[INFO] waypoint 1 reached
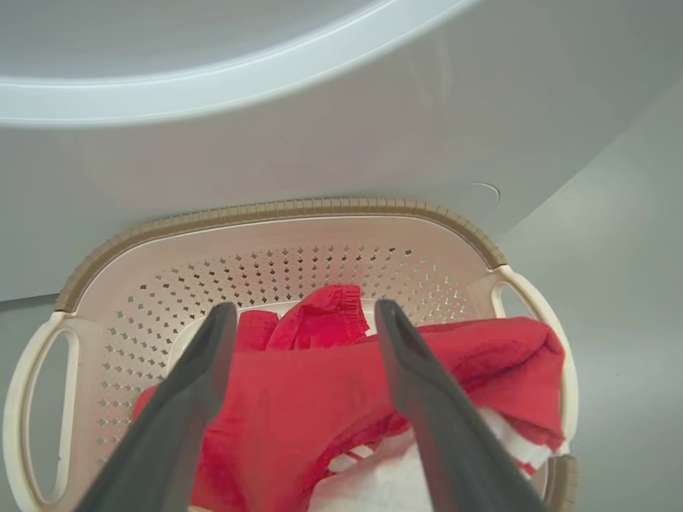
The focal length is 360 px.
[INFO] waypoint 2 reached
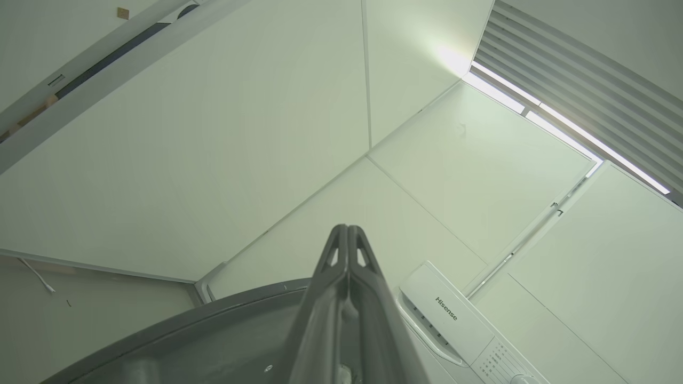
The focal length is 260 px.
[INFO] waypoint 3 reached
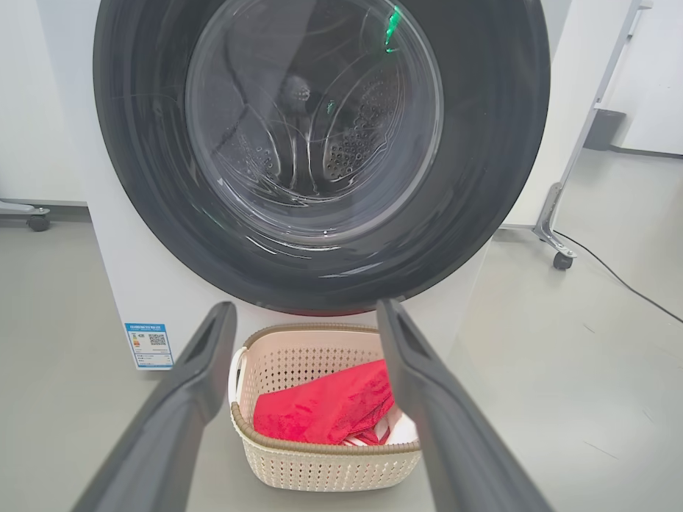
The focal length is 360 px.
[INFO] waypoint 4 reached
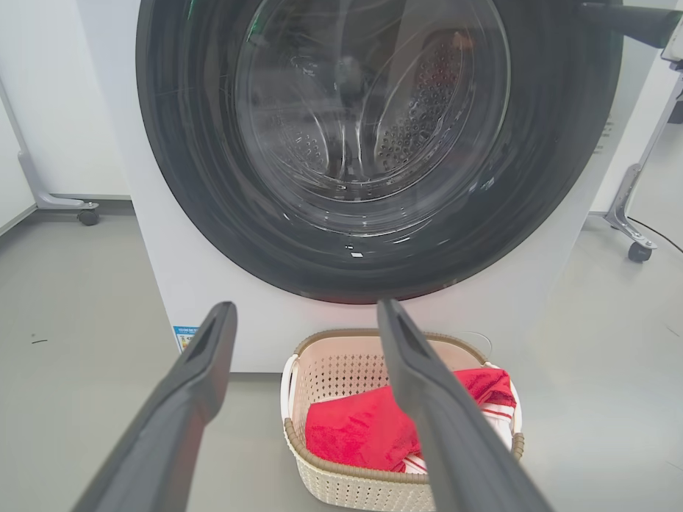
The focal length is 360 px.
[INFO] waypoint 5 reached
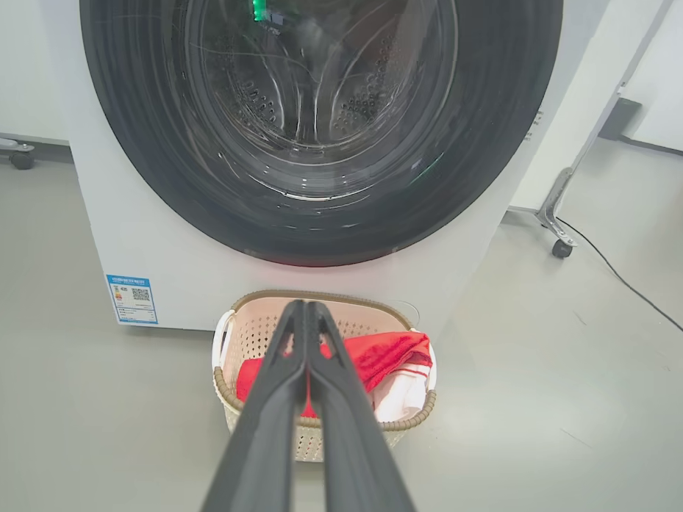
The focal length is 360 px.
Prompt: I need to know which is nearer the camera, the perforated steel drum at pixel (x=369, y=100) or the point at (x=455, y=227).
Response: The perforated steel drum at pixel (x=369, y=100).

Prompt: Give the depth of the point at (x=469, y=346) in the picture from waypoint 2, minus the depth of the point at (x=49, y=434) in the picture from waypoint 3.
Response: -7.7 centimeters.

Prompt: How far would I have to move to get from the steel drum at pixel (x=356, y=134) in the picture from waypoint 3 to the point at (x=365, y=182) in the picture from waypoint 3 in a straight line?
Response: Approximately 6.5 centimeters.

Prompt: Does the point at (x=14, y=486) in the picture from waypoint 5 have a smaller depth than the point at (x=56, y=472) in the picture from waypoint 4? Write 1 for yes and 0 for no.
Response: 1

